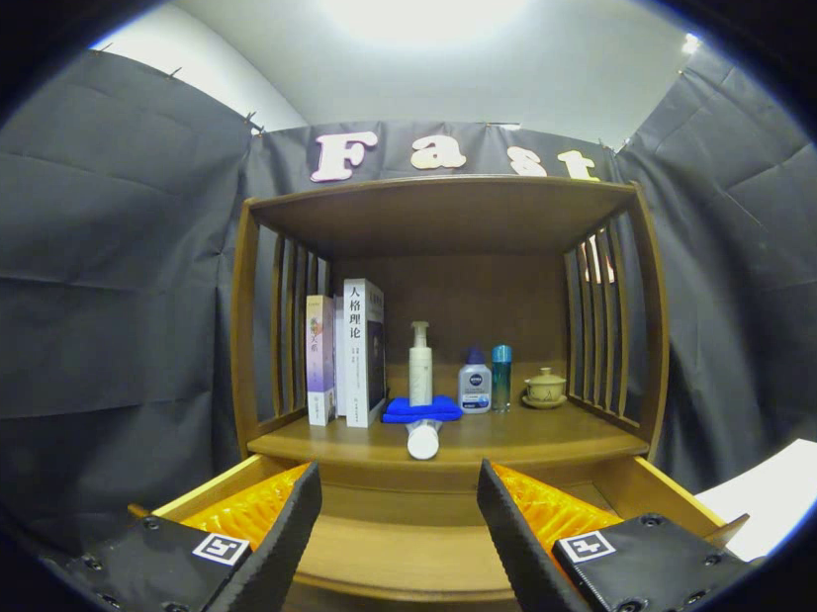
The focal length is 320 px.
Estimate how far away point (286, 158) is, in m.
1.118
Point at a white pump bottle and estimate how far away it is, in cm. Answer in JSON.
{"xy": [420, 353], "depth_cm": 57.6}
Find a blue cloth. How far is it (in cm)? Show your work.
Position in the image: (442, 409)
Edges: (385, 411), (459, 407)
Span in the image = √((459 − 385)² + (411 − 407)²) = 74 px
Physical span ≈ 12.2 cm
Distance from the camera = focal length × physical span / span in the image = 320 × 12.2 / 74 = 52.8 cm
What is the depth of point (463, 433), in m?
0.443
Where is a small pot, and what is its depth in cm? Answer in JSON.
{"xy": [543, 385], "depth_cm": 54.8}
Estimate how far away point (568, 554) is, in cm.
5.9
